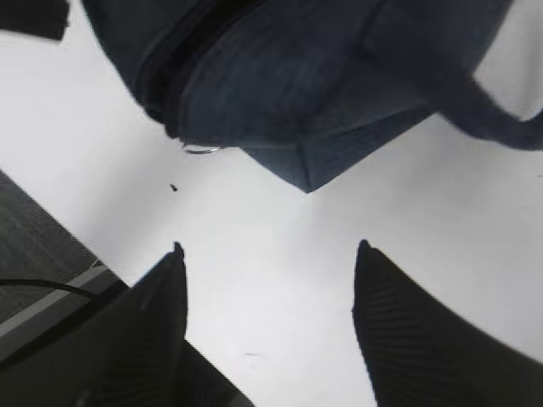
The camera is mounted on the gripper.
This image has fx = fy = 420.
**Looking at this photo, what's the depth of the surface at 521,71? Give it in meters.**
0.284

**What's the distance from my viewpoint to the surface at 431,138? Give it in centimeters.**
28.8

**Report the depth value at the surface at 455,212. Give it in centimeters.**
27.9

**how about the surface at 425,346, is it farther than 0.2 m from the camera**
no

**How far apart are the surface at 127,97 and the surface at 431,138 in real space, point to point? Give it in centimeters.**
23.4

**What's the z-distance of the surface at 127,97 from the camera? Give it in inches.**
13.2

